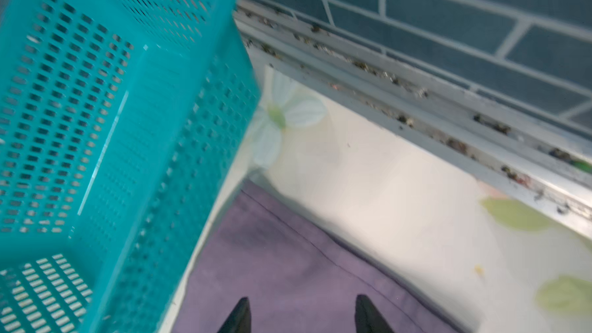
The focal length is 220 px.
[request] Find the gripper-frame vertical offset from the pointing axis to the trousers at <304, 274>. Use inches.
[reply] down 2.8 inches
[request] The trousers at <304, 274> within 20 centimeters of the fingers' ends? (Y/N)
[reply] Y
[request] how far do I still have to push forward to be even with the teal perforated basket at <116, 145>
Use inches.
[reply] 8.7 inches
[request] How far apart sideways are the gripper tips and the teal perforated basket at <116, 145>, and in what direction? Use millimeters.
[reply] left 240 millimeters
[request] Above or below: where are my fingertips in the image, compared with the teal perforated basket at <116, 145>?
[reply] below
